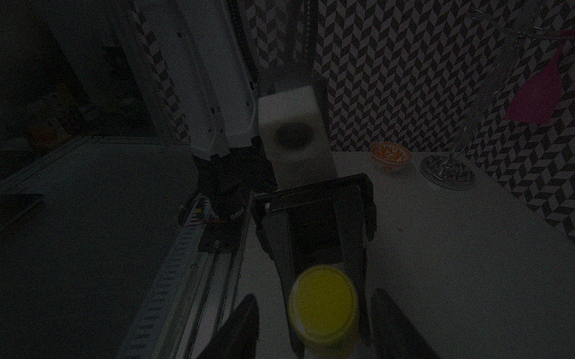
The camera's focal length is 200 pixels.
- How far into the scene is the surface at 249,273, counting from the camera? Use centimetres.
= 34.4
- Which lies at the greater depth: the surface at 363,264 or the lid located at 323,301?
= surface at 363,264
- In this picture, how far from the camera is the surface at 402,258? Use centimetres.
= 39.2
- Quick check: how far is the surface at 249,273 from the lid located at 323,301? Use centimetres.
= 28.6
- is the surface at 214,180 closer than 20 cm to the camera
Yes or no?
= no
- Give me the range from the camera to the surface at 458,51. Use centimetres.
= 55.9
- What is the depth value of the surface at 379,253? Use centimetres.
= 39.5
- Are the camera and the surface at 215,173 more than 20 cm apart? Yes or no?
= yes
